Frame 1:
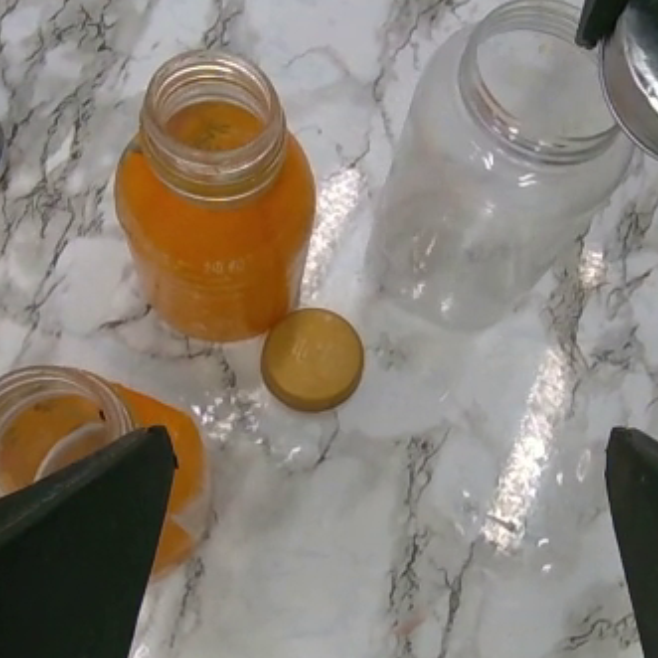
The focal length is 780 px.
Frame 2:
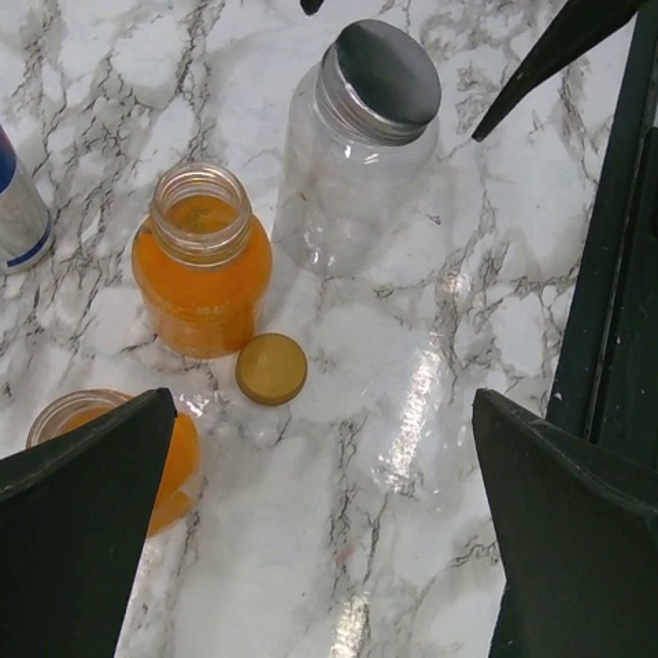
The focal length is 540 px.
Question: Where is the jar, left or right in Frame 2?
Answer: left

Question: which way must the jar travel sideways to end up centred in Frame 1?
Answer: right

